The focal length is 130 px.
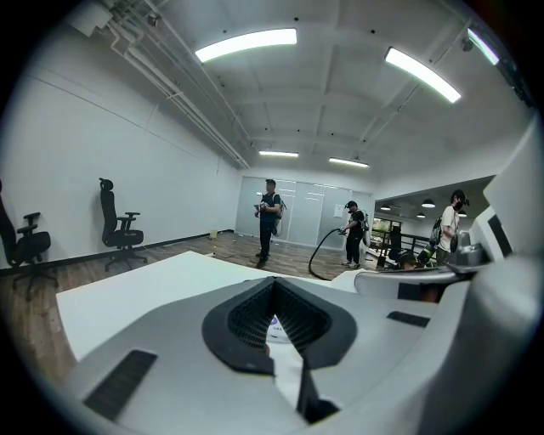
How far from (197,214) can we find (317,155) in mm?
4484

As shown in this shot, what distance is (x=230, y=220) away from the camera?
184.13 inches

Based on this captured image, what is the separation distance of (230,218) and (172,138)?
321.4cm

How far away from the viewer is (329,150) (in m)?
4.015

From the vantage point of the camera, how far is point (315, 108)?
2.457 m

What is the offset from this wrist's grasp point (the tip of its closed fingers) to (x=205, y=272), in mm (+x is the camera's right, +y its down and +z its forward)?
(-261, 158, 319)

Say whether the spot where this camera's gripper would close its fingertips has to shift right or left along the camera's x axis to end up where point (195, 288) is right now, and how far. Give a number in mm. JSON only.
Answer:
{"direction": "left", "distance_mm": 239}

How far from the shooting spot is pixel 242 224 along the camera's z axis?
4.790 meters

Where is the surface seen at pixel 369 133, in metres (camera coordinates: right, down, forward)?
(2.692, -2.303, 2.704)

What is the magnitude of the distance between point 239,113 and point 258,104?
2.261 feet

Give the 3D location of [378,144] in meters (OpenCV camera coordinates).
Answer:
(3.237, -2.188, 2.953)

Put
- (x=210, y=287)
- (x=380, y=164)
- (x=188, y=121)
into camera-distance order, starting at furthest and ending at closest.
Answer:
(x=380, y=164) → (x=188, y=121) → (x=210, y=287)

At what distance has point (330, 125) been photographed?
9.589ft

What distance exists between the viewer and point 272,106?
265.2 centimetres

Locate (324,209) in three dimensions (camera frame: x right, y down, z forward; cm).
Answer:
(182.4, -24.5, 434.1)

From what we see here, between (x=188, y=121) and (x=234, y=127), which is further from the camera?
(x=234, y=127)

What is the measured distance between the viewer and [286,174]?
15.132 ft

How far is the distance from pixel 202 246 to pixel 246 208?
8.092 feet

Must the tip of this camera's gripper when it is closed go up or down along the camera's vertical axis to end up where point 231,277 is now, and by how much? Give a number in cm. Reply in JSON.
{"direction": "down", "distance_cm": 17.2}

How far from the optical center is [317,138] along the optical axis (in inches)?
132.57

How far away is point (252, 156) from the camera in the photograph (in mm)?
4837

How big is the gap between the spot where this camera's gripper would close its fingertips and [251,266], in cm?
220.5

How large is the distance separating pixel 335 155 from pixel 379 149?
60.39 inches

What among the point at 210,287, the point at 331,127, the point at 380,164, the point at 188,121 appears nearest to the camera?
the point at 210,287

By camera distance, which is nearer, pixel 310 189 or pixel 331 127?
pixel 331 127

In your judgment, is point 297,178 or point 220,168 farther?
point 297,178

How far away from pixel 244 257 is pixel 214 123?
10.992 ft
